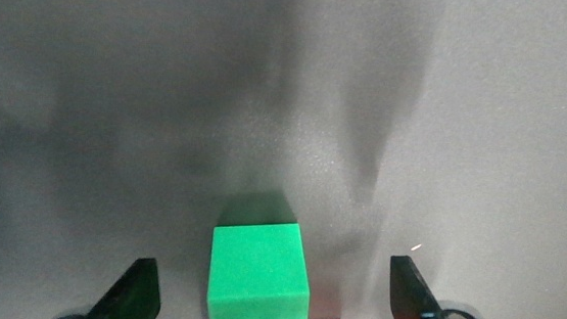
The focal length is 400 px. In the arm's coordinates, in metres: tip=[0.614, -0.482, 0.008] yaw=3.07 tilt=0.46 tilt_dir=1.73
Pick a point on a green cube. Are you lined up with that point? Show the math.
Green cube: pixel (257, 298)
Going straight down, the gripper lands at: (275, 283)
Error right in the picture ≈ -0.006 m
Error up in the picture ≈ 0.025 m (as if seen from straight overhead; perspective puts the point's pixel below the landing spot)
Picture right, in the arm's axes = (cos(yaw), sin(yaw)) = (cos(3.07), sin(3.07)) = (-0.997, 0.072)
Picture up, in the arm's axes = (-sin(yaw), cos(yaw)) = (-0.072, -0.997)
Move = error right × picture right + error up × picture up = -0.006 × (-0.997, 0.072) + 0.025 × (-0.072, -0.997) = (0.004, -0.025) m
New position = tip + move = (0.614, -0.482) + (0.004, -0.025) = (0.618, -0.507) m
Length of the move = √(0.004² + (-0.025)²) = 0.025 m
Lined up (within 0.02 m)? 0.025 ≥ 0.02, so no
